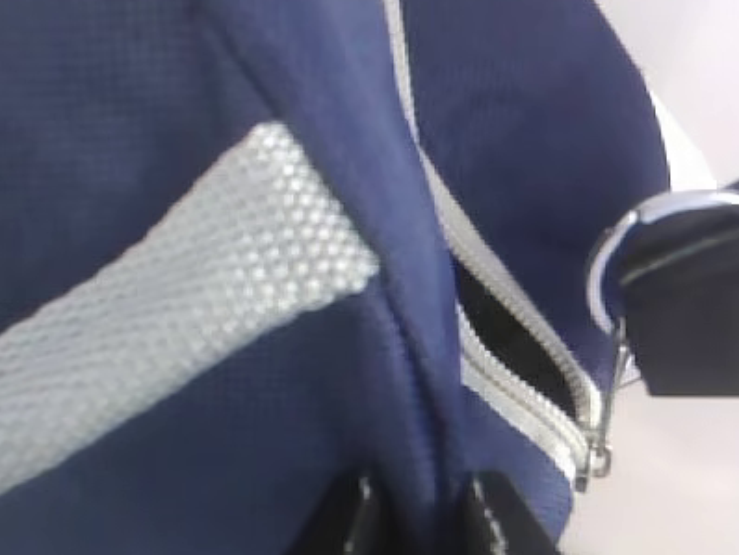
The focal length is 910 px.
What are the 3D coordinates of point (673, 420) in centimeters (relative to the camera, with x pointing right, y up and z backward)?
(41.1, -19.3, -122.0)

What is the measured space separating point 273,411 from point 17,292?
32mm

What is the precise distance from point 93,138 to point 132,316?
1.9cm

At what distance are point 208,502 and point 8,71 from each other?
0.177 feet

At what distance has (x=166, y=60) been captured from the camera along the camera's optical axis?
9.4 cm

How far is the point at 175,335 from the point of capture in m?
0.10

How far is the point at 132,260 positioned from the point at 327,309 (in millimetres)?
23

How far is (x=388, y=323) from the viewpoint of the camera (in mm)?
96

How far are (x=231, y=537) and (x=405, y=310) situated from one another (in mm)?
41

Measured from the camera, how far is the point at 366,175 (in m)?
0.10

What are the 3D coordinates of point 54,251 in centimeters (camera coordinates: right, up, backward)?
(-3.5, 0.3, -10.3)

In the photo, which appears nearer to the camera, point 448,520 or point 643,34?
point 448,520

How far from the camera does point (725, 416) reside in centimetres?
116.3

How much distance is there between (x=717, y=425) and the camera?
1177mm

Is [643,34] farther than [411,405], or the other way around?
[643,34]

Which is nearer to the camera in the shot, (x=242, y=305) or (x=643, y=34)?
(x=242, y=305)

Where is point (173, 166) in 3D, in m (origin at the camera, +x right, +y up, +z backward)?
(-0.021, 0.012, -0.098)

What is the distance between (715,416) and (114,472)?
1.18m

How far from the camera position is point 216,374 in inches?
4.05

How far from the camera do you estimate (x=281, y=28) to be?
9.3cm

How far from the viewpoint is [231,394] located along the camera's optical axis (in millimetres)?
104
